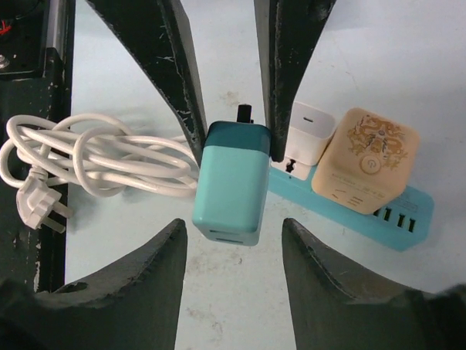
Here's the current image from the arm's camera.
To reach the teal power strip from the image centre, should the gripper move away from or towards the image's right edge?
towards
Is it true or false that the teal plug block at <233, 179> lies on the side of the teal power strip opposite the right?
true
